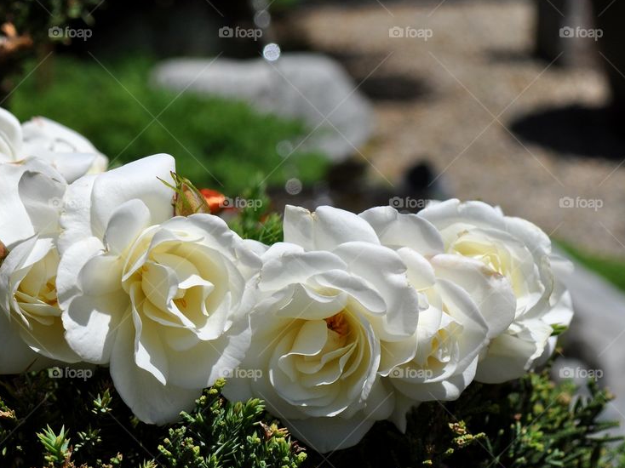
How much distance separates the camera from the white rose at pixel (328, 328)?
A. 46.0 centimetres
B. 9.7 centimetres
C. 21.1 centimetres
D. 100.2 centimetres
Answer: A. 46.0 centimetres
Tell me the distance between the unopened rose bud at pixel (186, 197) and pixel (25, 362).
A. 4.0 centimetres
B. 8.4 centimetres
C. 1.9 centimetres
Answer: B. 8.4 centimetres
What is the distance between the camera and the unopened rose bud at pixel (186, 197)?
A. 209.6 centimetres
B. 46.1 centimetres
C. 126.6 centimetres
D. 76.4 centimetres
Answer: B. 46.1 centimetres
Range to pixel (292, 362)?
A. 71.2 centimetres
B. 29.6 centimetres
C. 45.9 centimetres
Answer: C. 45.9 centimetres
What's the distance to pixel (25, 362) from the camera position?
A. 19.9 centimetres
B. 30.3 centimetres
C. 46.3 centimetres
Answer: C. 46.3 centimetres
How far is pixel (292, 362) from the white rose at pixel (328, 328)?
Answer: 1.8 centimetres
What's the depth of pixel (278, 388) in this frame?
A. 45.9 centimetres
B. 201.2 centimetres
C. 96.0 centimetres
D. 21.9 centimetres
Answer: A. 45.9 centimetres
